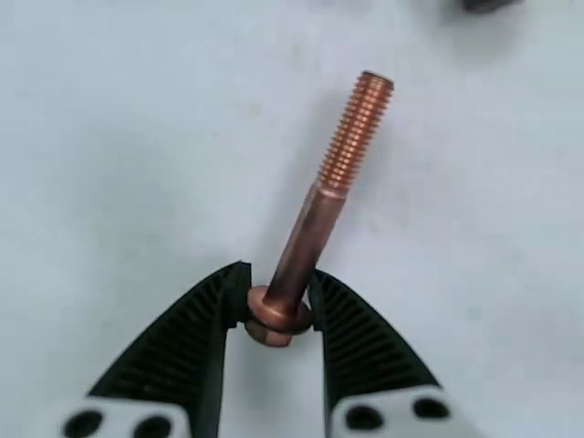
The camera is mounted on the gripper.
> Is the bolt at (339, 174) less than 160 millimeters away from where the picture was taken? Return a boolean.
true
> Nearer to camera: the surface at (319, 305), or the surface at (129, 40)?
surface at (319, 305)
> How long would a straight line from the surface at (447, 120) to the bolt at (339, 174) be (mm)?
36
